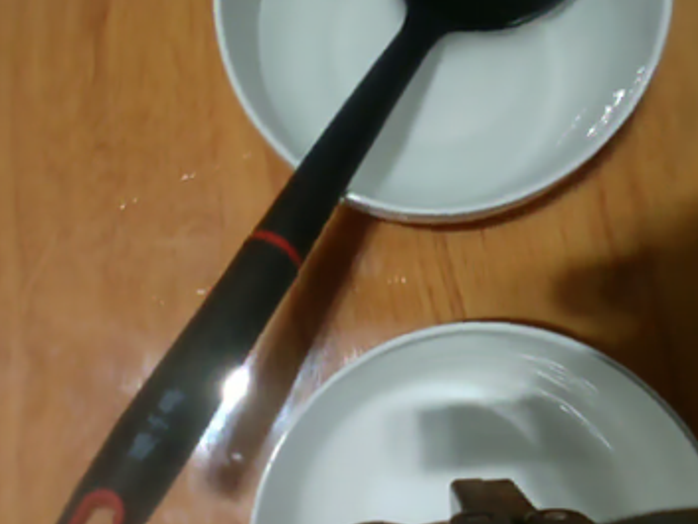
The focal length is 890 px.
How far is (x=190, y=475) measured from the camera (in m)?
0.418

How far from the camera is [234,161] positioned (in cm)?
43.5

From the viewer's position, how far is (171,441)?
27.9 cm

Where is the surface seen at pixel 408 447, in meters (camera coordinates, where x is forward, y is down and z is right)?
(0.405, 0.085, 0.027)

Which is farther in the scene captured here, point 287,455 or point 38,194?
point 38,194

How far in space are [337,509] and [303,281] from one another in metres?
0.108

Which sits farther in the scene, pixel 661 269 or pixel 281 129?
pixel 661 269

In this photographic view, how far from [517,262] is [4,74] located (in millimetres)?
267

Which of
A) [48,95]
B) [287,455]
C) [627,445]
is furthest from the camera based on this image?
[48,95]

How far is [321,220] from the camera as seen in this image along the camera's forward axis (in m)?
0.327

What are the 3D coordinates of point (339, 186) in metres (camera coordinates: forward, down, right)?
(0.335, -0.028, -0.004)

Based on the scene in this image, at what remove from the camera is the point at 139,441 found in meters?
0.275

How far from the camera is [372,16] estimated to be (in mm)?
423

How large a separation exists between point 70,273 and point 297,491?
0.157 meters

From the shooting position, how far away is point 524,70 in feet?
1.372

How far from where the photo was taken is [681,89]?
434 mm

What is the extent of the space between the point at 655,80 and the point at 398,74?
142 mm

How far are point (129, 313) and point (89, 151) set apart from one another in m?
0.082

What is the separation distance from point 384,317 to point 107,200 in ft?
0.479

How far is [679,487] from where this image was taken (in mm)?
349

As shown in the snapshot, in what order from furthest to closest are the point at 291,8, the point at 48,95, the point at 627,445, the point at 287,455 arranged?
the point at 48,95 > the point at 291,8 > the point at 627,445 > the point at 287,455

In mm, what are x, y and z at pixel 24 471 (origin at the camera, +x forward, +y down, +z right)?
(420, 100, -154)

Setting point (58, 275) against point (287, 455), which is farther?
point (58, 275)
